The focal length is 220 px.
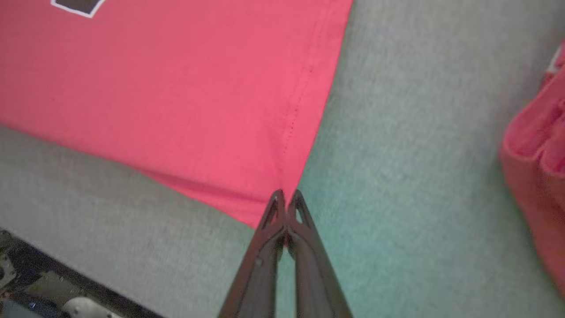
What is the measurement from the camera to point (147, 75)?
0.469 ft

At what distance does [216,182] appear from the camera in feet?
0.46

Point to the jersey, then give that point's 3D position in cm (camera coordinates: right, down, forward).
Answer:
[176,97], at (-7.1, -4.0, 14.4)

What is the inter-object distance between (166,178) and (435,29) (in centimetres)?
20.5

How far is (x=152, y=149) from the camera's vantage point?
143 millimetres

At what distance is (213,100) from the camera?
14.4cm

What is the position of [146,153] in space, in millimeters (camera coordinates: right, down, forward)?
(-90, -3, 143)

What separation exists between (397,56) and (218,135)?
0.419 feet

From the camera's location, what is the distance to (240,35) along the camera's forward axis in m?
0.14

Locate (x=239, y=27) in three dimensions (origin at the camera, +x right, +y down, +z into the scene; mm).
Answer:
(-28, -88, 144)

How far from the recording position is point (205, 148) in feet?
0.47

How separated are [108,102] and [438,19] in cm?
22.7

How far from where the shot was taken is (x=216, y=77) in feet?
0.47

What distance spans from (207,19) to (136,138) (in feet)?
0.30

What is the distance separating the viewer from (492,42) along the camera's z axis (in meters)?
0.14
